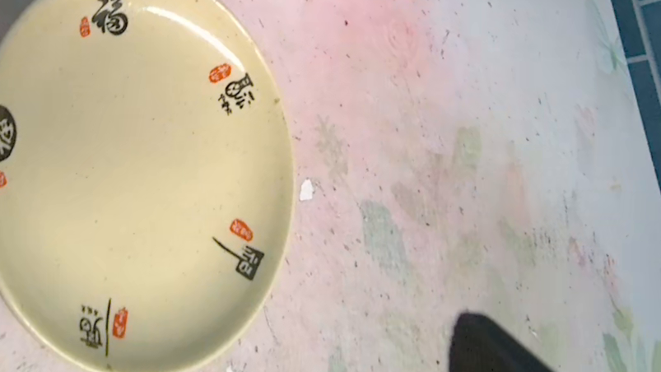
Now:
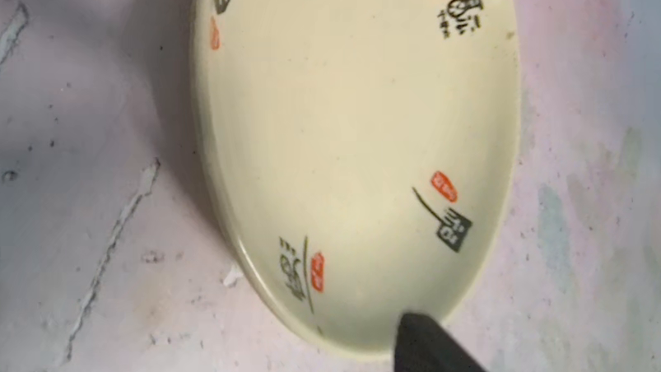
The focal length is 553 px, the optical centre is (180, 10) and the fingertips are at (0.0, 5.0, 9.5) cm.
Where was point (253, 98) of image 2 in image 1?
[46, 209]
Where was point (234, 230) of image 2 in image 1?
[23, 311]
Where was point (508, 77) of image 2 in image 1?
[281, 133]
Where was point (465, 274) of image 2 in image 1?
[255, 296]
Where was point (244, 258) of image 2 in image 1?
[34, 331]
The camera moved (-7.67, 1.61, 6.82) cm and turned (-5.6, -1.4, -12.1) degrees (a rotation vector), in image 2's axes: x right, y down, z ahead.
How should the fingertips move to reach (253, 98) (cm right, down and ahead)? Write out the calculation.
In image 1: (46, 209)
Lens distortion: small
Corrected for the turn = (46, 209) rotated by (5.6, 1.4, 12.1) degrees = (32, 120)
Parallax in x = 32 - 253 = -221 px
Pixels from centre = 32 - 180 = -148 px
Depth = (focal length · move right - pixels from centre · move ahead) / parallax = (553 · (-7.67) - (-148) · 6.82) / (-221) = (-4241.51 - (-1009.36)) / (-221) = -3232.15 / (-221) = 14.6 cm
Right of the camera = (x - centre x) · depth / focal length = (253 - 180) · 14.6 / 553 = 1.9 cm
Down from the camera = (y - centre y) · depth / focal length = (98 - 10) · 14.6 / 553 = 2.3 cm
Offset = (right, down, depth) - fingertips = (1.9, 2.3, 14.6) - (0.0, 5.0, 9.5) = (1.9, -2.7, 5.1) cm
Between the fingers? no
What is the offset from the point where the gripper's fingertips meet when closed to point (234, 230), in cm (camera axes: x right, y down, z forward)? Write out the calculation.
In image 1: (23, 311)
Lens distortion: small
Corrected for the turn = (23, 311) rotated by (5.6, 1.4, 12.1) degrees = (-7, 207)
Parallax in x = -7 - 234 = -241 px
Pixels from centre = -7 - 180 = -187 px
Depth = (focal length · move right - pixels from centre · move ahead) / parallax = (553 · (-7.67) - (-187) · 6.82) / (-241) = (-4241.51 - (-1275.34)) / (-241) = -2966.17 / (-241) = 12.3 cm
Right of the camera ≈ 1.2 cm
Down from the camera ≈ 4.5 cm
Offset = (right, down, depth) - fingertips = (1.2, 4.5, 12.3) - (0.0, 5.0, 9.5) = (1.2, -0.5, 2.8) cm
Between the fingers? no
